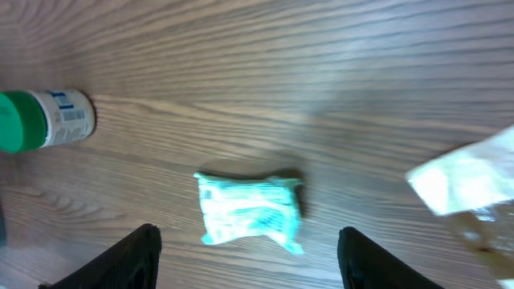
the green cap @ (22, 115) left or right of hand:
Left
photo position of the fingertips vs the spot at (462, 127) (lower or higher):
Lower
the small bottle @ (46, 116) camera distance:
282 millimetres
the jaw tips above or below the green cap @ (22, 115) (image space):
Below
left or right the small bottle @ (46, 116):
Left
